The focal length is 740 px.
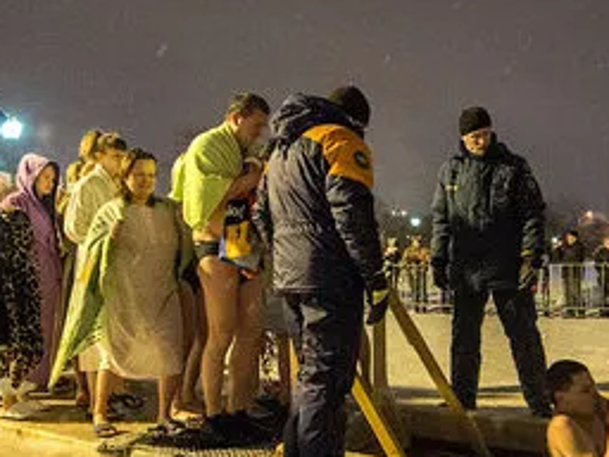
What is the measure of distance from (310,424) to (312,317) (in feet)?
1.66

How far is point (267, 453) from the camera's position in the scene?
13.9 ft

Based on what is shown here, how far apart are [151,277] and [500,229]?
2.62 m

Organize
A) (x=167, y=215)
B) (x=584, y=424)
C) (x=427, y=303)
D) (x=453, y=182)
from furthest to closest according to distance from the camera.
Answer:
1. (x=427, y=303)
2. (x=453, y=182)
3. (x=167, y=215)
4. (x=584, y=424)

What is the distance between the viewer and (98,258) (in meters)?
4.71

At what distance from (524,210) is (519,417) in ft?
5.07

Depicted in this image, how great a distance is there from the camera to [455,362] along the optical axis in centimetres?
575

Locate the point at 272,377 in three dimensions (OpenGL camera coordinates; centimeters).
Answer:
(-31, -141, -688)

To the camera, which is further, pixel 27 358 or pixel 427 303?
pixel 427 303

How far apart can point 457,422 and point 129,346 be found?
232 centimetres

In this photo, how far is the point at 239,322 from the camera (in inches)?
188

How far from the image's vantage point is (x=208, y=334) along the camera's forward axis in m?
4.99

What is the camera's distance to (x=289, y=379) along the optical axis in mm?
5710

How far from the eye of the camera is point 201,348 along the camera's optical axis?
5365 millimetres

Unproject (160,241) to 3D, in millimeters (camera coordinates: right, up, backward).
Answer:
(-966, -98, -4924)

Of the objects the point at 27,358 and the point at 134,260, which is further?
the point at 27,358

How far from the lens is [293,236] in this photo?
3602 mm

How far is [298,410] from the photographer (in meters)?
3.51

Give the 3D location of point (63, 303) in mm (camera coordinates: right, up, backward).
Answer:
(-2022, -636, -6073)

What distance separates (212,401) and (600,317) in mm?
12128

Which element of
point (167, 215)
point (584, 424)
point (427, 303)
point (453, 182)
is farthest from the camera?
point (427, 303)

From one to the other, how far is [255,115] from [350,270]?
175 centimetres

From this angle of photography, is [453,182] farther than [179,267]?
Yes
